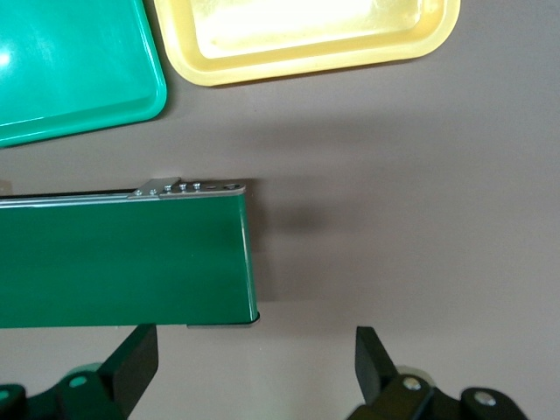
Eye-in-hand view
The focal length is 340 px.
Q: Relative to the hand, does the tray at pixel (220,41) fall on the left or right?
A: left
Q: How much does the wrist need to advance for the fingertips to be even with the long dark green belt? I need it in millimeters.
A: 187
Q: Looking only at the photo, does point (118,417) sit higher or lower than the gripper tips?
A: lower
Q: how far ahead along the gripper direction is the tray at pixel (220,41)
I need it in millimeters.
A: 195
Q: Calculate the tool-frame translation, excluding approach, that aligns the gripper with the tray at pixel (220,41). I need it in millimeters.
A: 48 to the left and 207 up
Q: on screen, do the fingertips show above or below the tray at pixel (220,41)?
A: below
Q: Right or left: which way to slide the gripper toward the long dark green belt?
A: left
